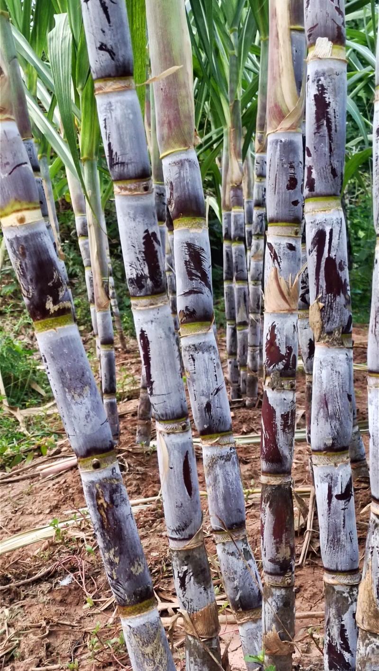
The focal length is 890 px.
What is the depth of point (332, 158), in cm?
95.3
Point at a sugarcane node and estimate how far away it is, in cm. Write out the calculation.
Position in the image: (113, 84)
Edges: (94, 87), (133, 83)
Span in the image = √((133 − 94)² + (87 − 83)²) = 39 px
Real span ≈ 4.2 cm
Depth = focal length × real span ÷ span in the image = 890 × 4.2 ÷ 39 = 95.8 cm
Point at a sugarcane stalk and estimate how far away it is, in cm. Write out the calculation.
Position in the image: (257, 231)
Edges: (251, 405), (267, 22)
Span in the image = √((267 − 251)² + (405 − 22)²) = 383 px
Real span ≈ 103.6 cm
Depth = focal length × real span ÷ span in the image = 890 × 103.6 ÷ 383 = 240.7 cm
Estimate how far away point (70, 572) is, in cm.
172.7
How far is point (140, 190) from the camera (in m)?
0.97
